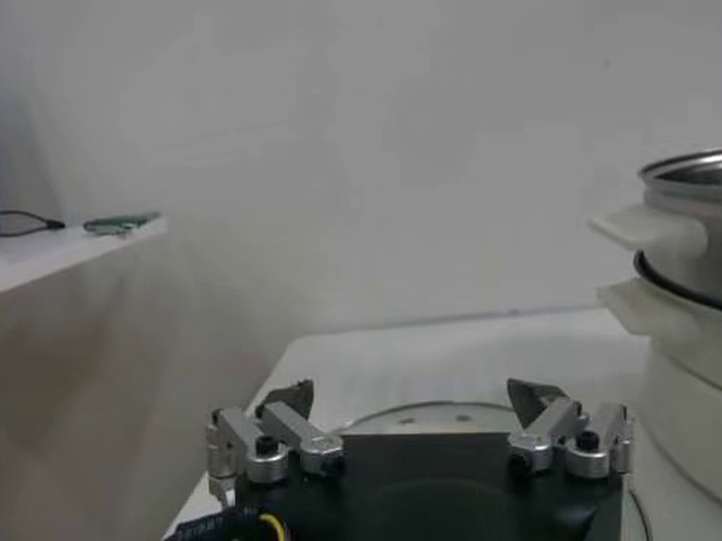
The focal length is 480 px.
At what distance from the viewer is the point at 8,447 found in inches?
34.00

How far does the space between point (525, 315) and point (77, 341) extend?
0.696 meters

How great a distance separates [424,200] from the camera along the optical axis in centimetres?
65.5

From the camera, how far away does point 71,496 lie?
876mm

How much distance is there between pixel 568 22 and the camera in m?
0.570

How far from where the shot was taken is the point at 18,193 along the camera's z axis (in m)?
0.738

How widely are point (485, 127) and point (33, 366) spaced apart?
31.57 inches

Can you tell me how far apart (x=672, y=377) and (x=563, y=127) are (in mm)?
380

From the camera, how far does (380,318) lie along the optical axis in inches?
27.90

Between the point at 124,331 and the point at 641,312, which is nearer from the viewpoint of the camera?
the point at 641,312

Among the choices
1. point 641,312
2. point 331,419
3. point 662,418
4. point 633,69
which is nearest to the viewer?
point 641,312

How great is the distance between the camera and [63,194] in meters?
0.728

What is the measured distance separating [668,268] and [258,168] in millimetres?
522

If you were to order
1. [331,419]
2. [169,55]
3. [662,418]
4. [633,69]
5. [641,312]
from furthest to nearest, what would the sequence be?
[169,55], [633,69], [331,419], [662,418], [641,312]

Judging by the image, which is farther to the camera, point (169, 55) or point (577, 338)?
point (169, 55)

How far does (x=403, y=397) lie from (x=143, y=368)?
478 mm

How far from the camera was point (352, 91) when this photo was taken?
0.631 m

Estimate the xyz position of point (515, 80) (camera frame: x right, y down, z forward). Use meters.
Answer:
(0.194, -0.239, 0.597)

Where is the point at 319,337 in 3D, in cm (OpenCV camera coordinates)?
(-5.9, 9.7, 70.6)

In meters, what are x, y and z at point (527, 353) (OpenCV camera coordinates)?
(0.199, 0.099, 0.565)

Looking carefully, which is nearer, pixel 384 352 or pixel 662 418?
pixel 662 418

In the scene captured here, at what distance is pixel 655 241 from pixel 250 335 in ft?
1.936

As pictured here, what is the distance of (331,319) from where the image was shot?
2.364 ft
